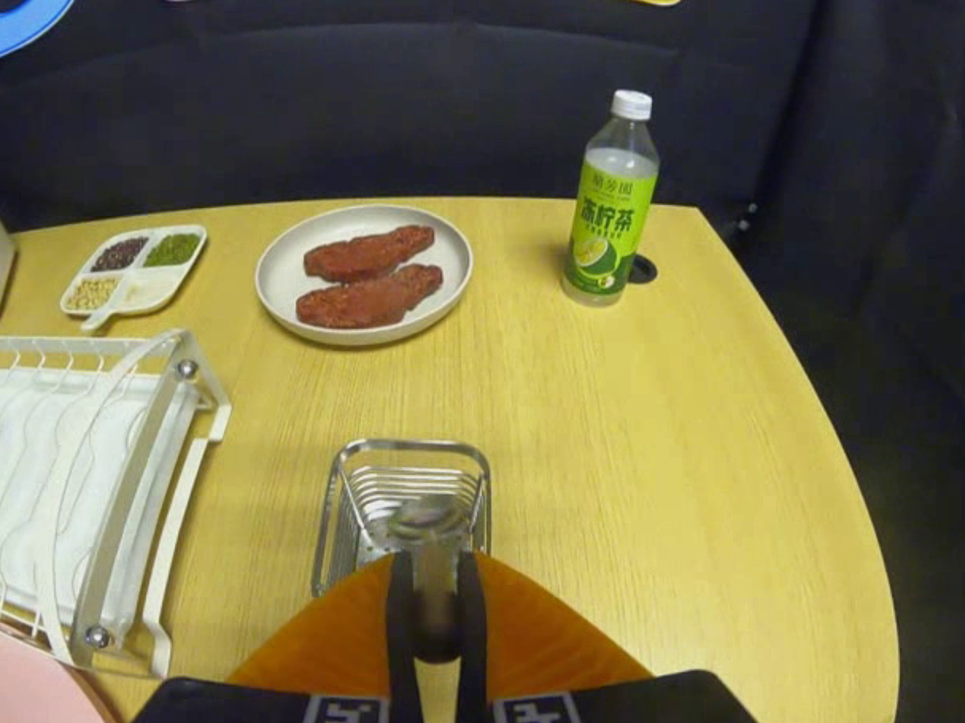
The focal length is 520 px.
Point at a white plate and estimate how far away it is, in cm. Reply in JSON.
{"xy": [374, 216], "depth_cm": 51.8}
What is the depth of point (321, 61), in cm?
51.9
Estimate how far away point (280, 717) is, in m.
0.061
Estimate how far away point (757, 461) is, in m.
0.333
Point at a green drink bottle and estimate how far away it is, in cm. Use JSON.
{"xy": [622, 161], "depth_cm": 34.9}
